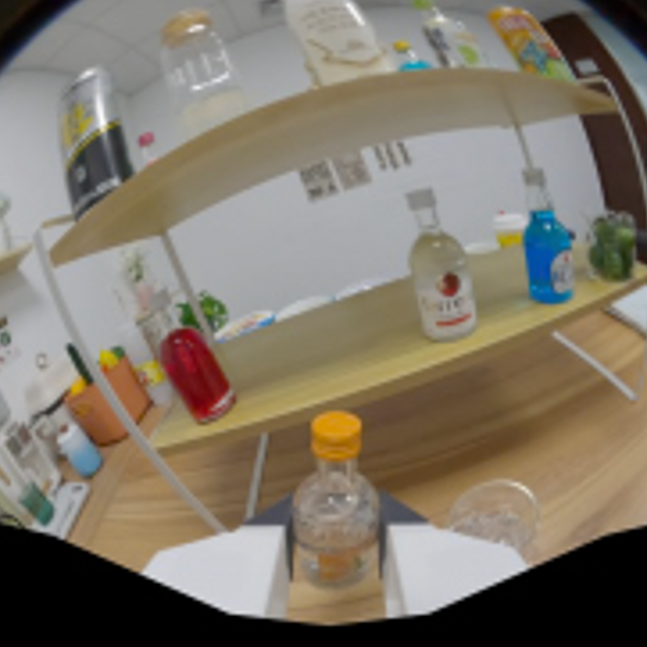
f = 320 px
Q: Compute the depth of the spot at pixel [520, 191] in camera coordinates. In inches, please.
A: approximately 70.9 inches
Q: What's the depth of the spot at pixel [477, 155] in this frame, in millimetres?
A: approximately 1731 millimetres
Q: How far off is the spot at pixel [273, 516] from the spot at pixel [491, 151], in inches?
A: approximately 94.3 inches
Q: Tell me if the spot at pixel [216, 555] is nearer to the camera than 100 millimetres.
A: yes
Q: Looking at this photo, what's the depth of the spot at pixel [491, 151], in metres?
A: approximately 1.714 metres
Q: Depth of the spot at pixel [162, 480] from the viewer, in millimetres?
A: approximately 405 millimetres
